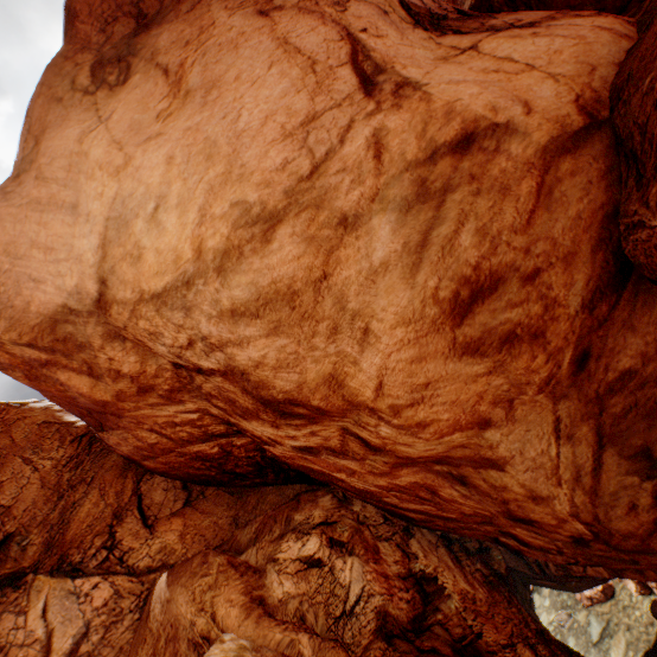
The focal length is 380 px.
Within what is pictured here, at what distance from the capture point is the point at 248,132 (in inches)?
298

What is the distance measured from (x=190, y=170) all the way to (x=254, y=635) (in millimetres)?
10762

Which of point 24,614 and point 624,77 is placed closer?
point 624,77

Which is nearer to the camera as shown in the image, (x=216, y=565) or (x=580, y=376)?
(x=580, y=376)

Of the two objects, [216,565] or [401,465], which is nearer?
[401,465]

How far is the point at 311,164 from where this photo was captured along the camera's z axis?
24.1ft

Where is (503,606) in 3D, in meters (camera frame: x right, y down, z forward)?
(5.59, 8.89, 11.69)

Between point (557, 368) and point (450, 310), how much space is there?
247 centimetres

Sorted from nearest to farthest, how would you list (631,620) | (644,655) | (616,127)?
1. (616,127)
2. (644,655)
3. (631,620)

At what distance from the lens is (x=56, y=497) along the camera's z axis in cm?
1587

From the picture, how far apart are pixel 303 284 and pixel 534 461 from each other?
5.99 meters

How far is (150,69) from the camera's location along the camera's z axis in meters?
8.83

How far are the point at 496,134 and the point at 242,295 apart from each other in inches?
216

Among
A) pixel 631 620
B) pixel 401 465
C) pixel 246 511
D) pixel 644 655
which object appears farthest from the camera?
pixel 631 620

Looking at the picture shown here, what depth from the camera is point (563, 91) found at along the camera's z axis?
7.37m

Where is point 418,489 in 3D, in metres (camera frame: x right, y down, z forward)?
(2.39, 4.30, 9.92)

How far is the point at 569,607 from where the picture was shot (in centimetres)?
2929

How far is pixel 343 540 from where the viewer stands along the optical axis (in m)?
12.1

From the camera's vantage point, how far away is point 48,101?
9521 millimetres

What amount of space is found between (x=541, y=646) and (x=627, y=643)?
21032 millimetres

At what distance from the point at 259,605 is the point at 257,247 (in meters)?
9.57

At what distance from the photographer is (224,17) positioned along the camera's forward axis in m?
9.03

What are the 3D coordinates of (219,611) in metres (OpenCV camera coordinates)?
(-2.91, 7.61, 9.90)
